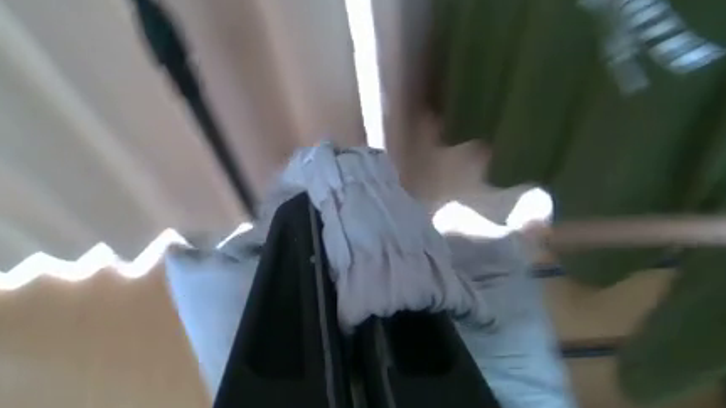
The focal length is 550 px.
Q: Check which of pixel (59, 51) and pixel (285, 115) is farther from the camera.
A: Pixel (285, 115)
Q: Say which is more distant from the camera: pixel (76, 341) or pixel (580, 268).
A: Pixel (76, 341)
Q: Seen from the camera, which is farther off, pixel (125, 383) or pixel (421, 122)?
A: Pixel (125, 383)
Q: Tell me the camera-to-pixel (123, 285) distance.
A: 125.9 centimetres
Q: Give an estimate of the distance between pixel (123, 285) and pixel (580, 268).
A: 102.4 centimetres
